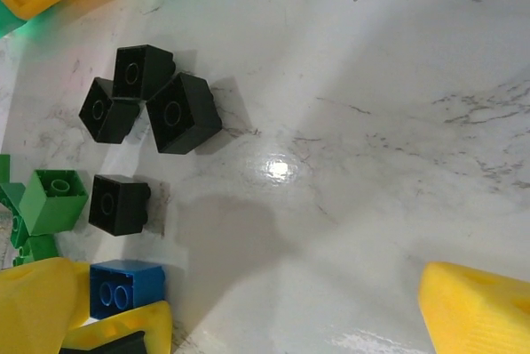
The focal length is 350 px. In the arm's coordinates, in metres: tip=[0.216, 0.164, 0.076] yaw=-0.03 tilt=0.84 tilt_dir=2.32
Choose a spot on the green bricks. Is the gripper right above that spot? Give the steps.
Green bricks: pixel (53, 202)
Going straight down, the gripper lands at: (345, 247)
Error right in the picture ≈ -0.206 m
Error up in the picture ≈ 0.013 m
Picture right, in the arm's axes = (cos(yaw), sin(yaw)) = (cos(-0.03), sin(-0.03)) = (1.000, -0.030)
Picture up, in the arm's axes = (-sin(yaw), cos(yaw)) = (0.030, 1.000)
Move = error right × picture right + error up × picture up = -0.206 × (1.000, -0.030) + 0.013 × (0.030, 1.000) = (-0.206, 0.019) m
Target = tip + move = (0.216, 0.164) + (-0.206, 0.019) = (0.010, 0.183) m
Length of the move = √((-0.206)² + 0.019²) = 0.207 m
Lined up (within 0.02 m)? 0.207 ≥ 0.02, so no
